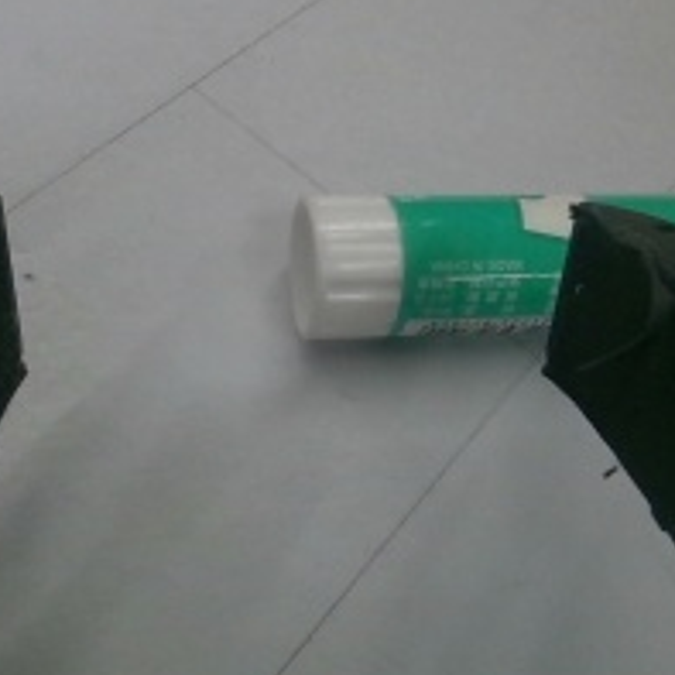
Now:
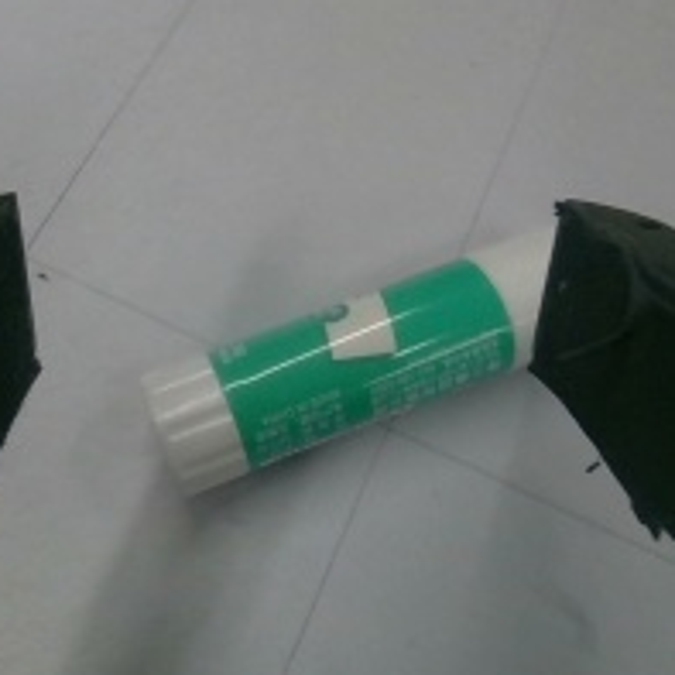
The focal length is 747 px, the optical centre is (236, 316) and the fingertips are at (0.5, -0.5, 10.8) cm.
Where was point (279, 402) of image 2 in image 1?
[456, 251]
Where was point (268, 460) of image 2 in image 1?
[417, 323]
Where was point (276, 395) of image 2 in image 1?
[456, 242]
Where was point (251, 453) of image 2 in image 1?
[407, 301]
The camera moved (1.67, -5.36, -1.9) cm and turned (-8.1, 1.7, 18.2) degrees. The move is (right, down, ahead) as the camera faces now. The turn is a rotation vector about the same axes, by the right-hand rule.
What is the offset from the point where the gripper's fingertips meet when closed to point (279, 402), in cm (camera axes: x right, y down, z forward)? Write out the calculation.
Match in image 1: (456, 251)
Lens distortion: small
Corrected for the turn = (456, 251) rotated by (8.1, -1.7, -18.2) degrees = (390, 81)
Disparity in y = 81 - 402 = -321 px
Pixels from centre = 81 - 316 = -235 px
Depth = (focal length * move down - pixels from centre * move ahead) / disparity = (747 * (-5.36) - (-235) * (-1.9)) / (-321) = (-4003.92 - 446.5) / (-321) = -4450.42 / (-321) = 13.9 cm
Right of the camera = (x - centre x) * depth / focal length = (279 - 236) * 13.9 / 747 = 0.8 cm
Down from the camera = (y - centre y) * depth / focal length = (402 - 316) * 13.9 / 747 = 1.6 cm
Offset = (right, down, depth) - fingertips = (0.8, 1.6, 13.9) - (0.5, -0.5, 10.8) = (0.3, 2.1, 3.1) cm
Would closing now pinch that exact spot? no
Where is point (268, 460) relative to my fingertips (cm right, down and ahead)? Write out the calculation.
Match in image 1: (417, 323)
Lens distortion: small
Corrected for the turn = (417, 323) rotated by (8.1, -1.7, -18.2) degrees = (373, 165)
Disparity in y = 165 - 460 = -295 px
Pixels from centre = 165 - 316 = -151 px
Depth = (focal length * move down - pixels from centre * move ahead) / disparity = (747 * (-5.36) - (-151) * (-1.9)) / (-295) = (-4003.92 - 286.9) / (-295) = -4290.82 / (-295) = 14.5 cm
Right of the camera = (x - centre x) * depth / focal length = (268 - 236) * 14.5 / 747 = 0.6 cm
Down from the camera = (y - centre y) * depth / focal length = (460 - 316) * 14.5 / 747 = 2.8 cm
Offset = (right, down, depth) - fingertips = (0.6, 2.8, 14.5) - (0.5, -0.5, 10.8) = (0.1, 3.3, 3.7) cm
Would closing now pinch that exact spot? no
